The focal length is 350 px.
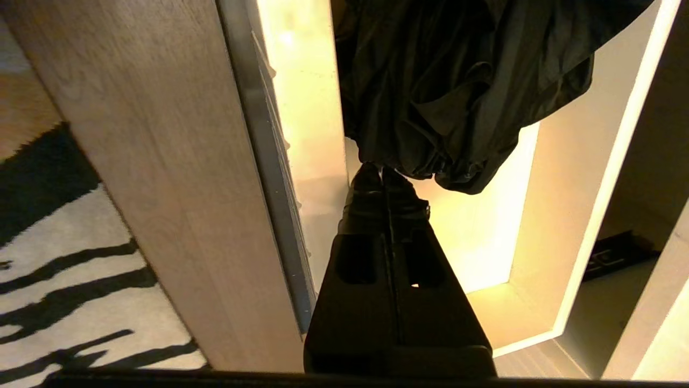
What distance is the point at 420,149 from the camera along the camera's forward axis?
0.23 m
